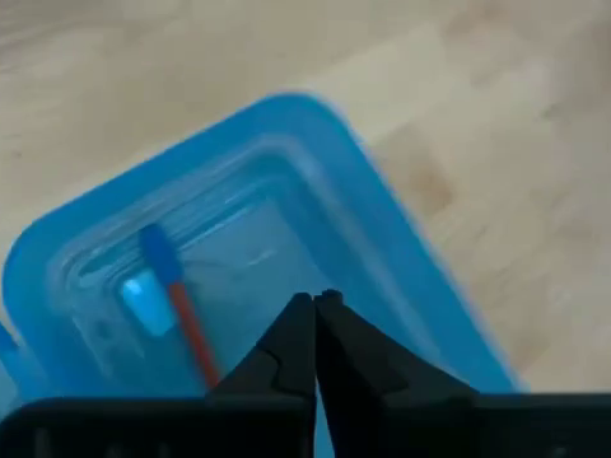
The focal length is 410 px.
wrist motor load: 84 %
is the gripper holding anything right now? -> doesn't look like it
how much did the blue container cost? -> can't tell from a photo
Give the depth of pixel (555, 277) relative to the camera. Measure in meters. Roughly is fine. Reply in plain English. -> About 0.25 m from the camera.
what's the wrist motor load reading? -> 84 %
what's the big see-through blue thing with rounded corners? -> a plastic tray or bin
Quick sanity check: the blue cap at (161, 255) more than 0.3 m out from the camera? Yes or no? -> no
